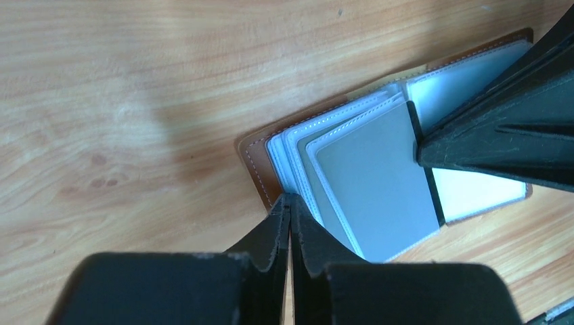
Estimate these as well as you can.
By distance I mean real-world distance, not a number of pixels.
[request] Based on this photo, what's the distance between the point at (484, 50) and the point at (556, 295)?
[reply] 280 millimeters
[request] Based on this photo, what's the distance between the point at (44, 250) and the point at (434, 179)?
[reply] 193 millimeters
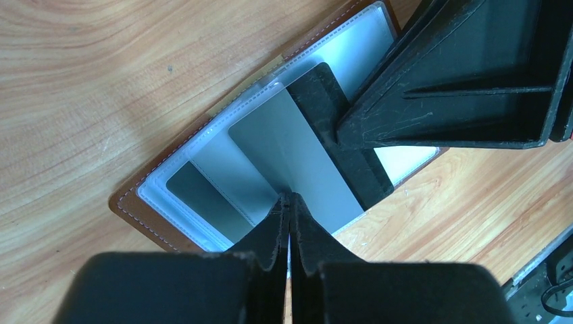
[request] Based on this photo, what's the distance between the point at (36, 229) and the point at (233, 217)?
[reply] 82 millimeters
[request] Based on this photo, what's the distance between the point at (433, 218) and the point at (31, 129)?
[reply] 240 millimeters
